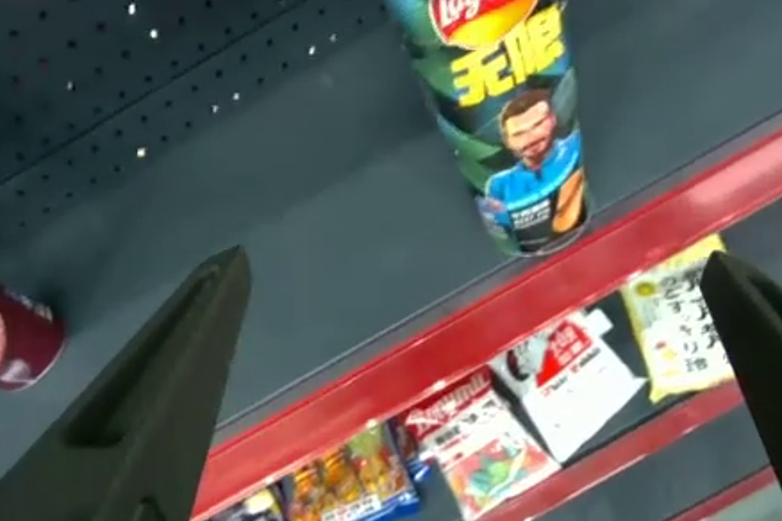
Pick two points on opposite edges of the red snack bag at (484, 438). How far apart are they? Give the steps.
Actual size ≈ 10.8 cm
Edge pixels: (439, 469), (515, 418)
Size in pixels = sqrt((515 - 439)^2 + (469 - 418)^2) = 92 px
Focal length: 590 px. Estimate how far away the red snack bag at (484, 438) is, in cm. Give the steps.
Depth = focal length * actual size / size in pixels = 590 * 10.8 / 92 = 69.3 cm
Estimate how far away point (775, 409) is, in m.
0.101
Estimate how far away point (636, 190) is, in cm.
33.3
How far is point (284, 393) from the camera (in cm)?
34.6
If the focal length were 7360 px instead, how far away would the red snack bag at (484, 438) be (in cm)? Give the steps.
Depth = focal length * actual size / size in pixels = 7360 * 10.8 / 92 = 864.0 cm
